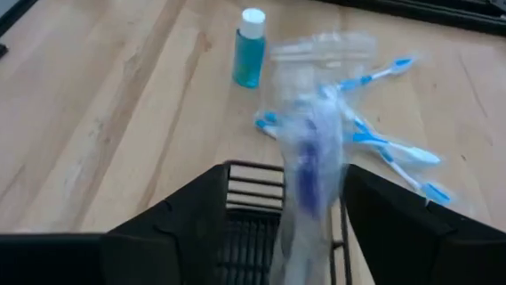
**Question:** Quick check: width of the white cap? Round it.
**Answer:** approximately 1 inch

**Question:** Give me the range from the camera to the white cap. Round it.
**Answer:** approximately 11 inches

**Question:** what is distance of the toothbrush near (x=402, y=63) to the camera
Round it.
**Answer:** approximately 15 inches

